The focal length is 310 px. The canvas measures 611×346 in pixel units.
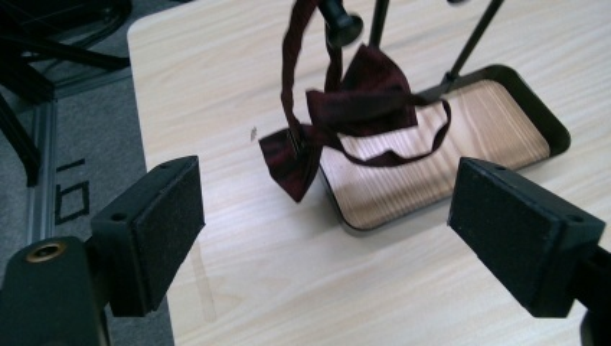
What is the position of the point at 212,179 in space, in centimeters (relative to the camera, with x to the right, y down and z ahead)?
(-8.9, 0.6, 29.9)

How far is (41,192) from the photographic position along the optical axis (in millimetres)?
1053

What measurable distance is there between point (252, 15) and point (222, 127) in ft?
0.526

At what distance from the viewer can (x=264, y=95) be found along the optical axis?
33.2 cm

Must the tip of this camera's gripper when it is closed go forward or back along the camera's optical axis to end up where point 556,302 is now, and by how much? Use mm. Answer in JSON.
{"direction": "back", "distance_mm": 41}

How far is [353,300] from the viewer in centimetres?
24.6

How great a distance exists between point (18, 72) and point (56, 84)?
137mm

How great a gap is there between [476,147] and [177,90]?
12.22 inches

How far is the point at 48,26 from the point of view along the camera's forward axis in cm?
128.3

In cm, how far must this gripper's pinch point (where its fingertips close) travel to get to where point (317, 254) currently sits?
16.4

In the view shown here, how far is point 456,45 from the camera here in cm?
33.6

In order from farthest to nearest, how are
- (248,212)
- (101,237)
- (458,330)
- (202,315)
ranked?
(248,212)
(202,315)
(458,330)
(101,237)

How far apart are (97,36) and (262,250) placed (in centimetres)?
148.9

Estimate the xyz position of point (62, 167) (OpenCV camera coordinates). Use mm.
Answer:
(-850, -19, 1085)

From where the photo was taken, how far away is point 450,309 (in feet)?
0.780

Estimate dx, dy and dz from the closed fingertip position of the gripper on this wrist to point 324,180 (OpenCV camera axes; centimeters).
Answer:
(0.6, 0.5, 15.4)

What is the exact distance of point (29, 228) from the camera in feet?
3.292

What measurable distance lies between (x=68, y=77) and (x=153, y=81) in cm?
122.5

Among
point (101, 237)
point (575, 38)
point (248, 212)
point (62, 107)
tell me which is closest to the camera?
point (101, 237)

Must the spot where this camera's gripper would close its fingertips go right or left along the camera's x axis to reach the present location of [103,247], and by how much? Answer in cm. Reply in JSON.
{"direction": "left", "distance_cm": 5.3}

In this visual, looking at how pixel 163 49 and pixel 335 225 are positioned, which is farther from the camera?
pixel 163 49

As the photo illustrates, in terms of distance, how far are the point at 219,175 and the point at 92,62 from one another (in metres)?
1.222

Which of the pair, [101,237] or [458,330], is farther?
[458,330]

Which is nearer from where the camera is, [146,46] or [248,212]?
[248,212]

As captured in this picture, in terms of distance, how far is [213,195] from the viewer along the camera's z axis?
0.292 meters

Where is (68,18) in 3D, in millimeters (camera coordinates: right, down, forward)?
(-985, -645, 1289)

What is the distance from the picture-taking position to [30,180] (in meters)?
1.065
